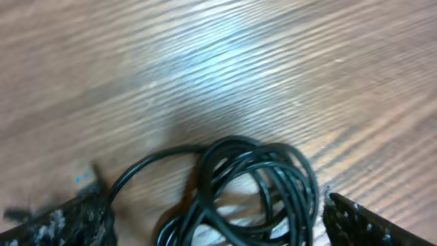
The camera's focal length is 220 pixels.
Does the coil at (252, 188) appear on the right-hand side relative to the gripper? Yes.
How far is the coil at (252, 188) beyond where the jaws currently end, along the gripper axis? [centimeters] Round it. About 5 cm.
